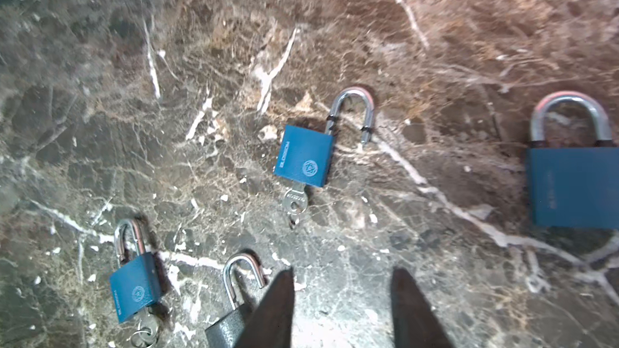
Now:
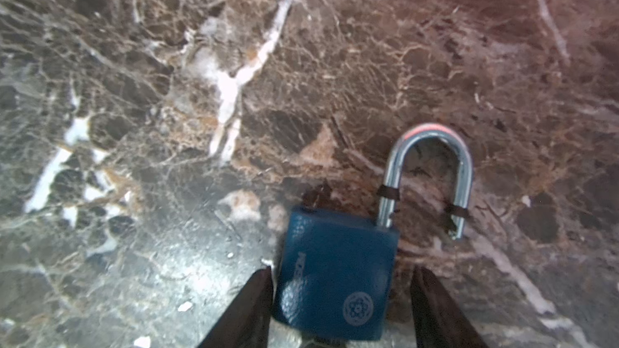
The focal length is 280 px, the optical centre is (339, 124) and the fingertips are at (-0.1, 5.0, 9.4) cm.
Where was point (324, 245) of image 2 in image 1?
[296, 138]
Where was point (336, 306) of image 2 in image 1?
[299, 166]
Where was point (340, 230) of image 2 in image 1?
[304, 132]
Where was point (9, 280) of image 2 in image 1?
[177, 169]
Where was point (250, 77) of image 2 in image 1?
[275, 74]
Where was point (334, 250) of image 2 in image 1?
[300, 141]
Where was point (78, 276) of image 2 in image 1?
[202, 167]
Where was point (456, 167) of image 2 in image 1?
[366, 107]
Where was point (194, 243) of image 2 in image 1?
[248, 150]
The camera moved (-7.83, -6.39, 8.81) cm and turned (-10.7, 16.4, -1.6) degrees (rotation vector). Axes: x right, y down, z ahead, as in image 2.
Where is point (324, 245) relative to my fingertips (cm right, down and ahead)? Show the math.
Match in image 1: (296, 138)
Lens distortion: small
Without the rotation = (296, 138) rotated by (10.7, -16.4, 1.6) degrees = (207, 81)
Shift in y = 81 - 245 = -164 px
Pixels from centre = 81 - 124 = -43 px
Depth = (focal length × move down - pixels from centre × move ahead) / shift = (280 × (-6.39) - (-43) × 8.81) / (-164) = (-1789.2 - (-378.83)) / (-164) = -1410.37 / (-164) = 8.6 cm
Right of the camera ≈ -0.5 cm
Down from the camera ≈ 3.5 cm
From the fingertips = (right, down, depth) - fingertips = (-0.5, 3.5, 8.6) - (-0.1, 5.0, 9.4) = (-0.4, -1.5, -0.8) cm
If I closed now, would that point be between the fingertips? maybe
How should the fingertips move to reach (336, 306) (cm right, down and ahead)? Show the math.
Match in image 1: (299, 166)
Lens distortion: small
Without the rotation = (299, 166) rotated by (10.7, -16.4, 1.6) degrees = (211, 112)
Shift in y = 112 - 306 = -194 px
Pixels from centre = 112 - 124 = -12 px
Depth = (focal length × move down - pixels from centre × move ahead) / shift = (280 × (-6.39) - (-12) × 8.81) / (-194) = (-1789.2 - (-105.72)) / (-194) = -1683.48 / (-194) = 8.7 cm
Right of the camera ≈ -0.1 cm
Down from the camera ≈ 5.3 cm
From the fingertips = (right, down, depth) - fingertips = (-0.1, 5.3, 8.7) - (-0.1, 5.0, 9.4) = (0.0, 0.3, -0.7) cm
If I closed now, would that point be between the fingertips? yes
